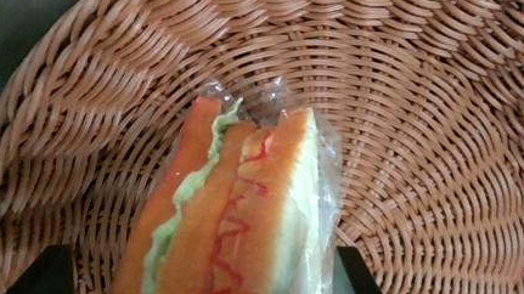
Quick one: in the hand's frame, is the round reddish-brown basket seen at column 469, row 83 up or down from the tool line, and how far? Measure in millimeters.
up: 53 millimeters
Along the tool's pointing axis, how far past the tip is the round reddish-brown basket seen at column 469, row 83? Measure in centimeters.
7.2 centimeters
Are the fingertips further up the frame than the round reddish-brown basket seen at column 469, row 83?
no
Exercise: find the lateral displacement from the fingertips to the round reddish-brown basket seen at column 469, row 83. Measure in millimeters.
right: 122 millimeters
